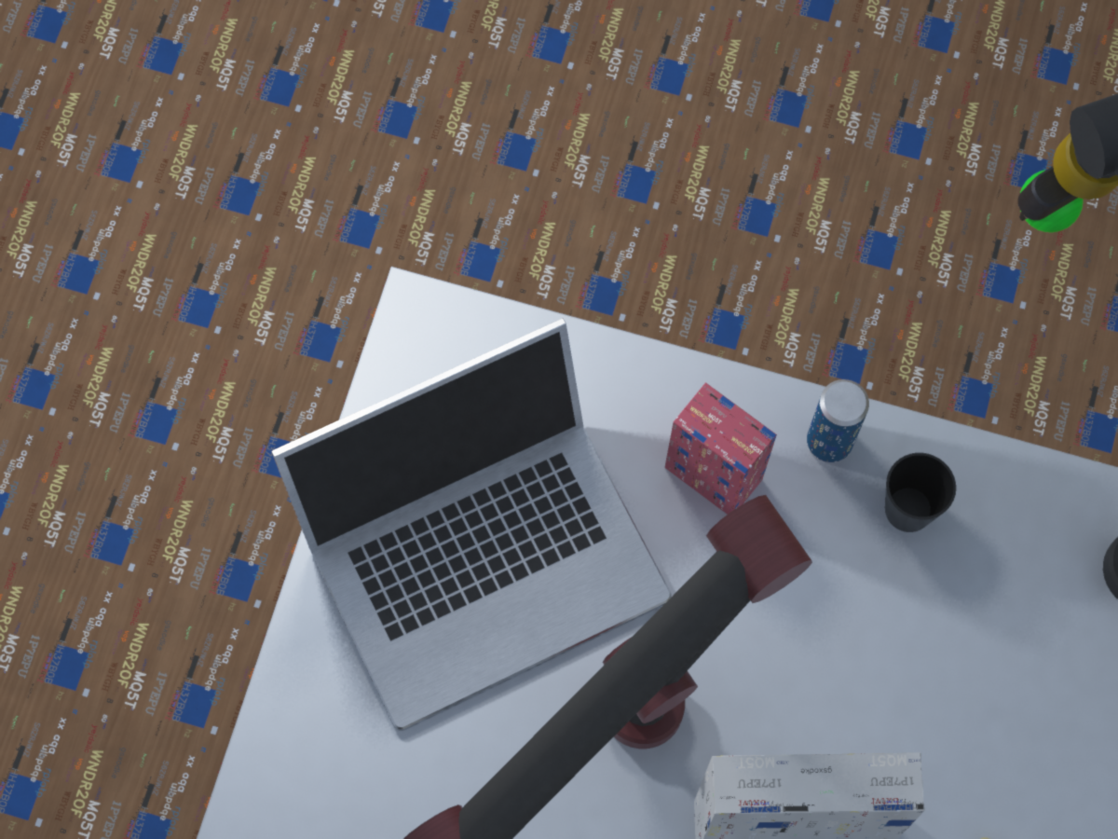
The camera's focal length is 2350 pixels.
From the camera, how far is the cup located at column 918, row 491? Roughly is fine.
2.6 meters
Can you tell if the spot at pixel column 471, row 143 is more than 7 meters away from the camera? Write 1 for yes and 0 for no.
0
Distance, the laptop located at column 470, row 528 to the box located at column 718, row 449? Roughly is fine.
0.3 meters
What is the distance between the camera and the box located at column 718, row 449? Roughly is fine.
2.5 meters
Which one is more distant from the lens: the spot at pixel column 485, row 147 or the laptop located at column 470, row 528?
the spot at pixel column 485, row 147
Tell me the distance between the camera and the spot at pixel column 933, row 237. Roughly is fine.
3.5 meters
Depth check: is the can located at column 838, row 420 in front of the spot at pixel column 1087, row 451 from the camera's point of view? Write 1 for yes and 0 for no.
1
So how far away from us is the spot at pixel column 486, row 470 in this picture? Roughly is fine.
2.6 meters
